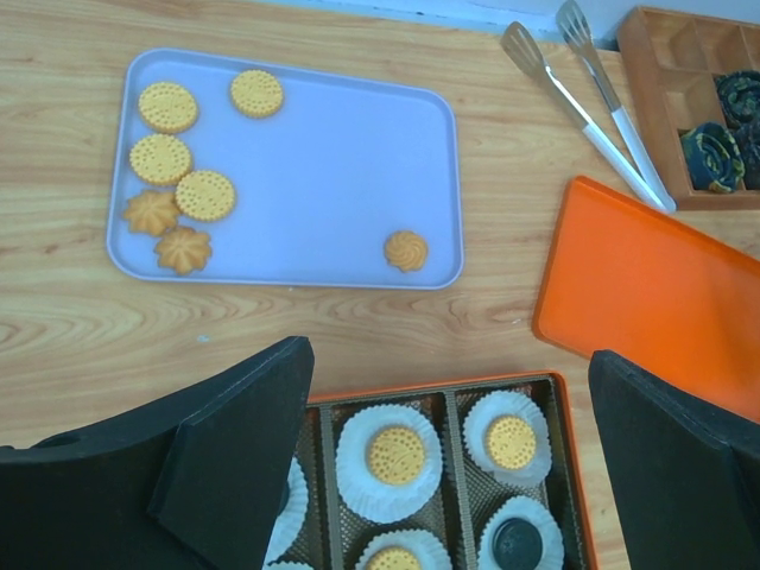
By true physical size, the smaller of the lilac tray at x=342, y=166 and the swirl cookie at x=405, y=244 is the swirl cookie.
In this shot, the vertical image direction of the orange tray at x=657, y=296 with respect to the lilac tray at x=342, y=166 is down.
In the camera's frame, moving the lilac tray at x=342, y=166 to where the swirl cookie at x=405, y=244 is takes 2.5 inches to the right, 3.0 inches down and 0.3 inches back.
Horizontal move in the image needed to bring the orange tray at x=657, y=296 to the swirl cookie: left.
